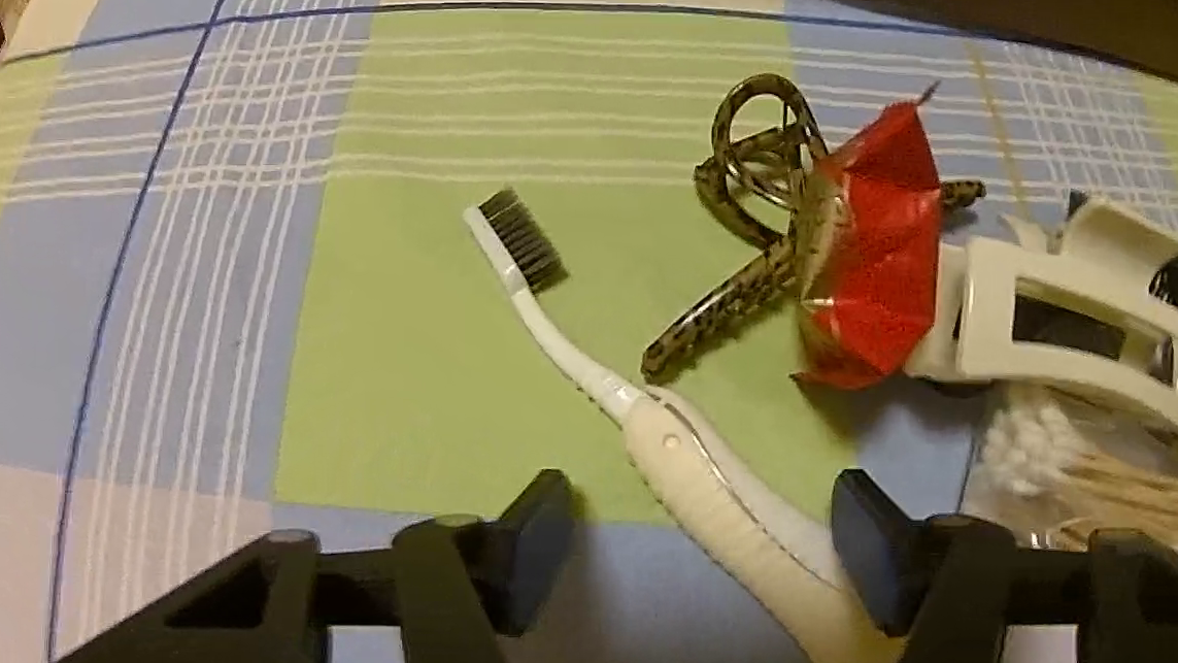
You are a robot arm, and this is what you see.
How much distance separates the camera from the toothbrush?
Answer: 16.7cm
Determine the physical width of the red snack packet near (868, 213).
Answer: 3.1cm
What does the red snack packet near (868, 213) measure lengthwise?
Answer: 5.4cm
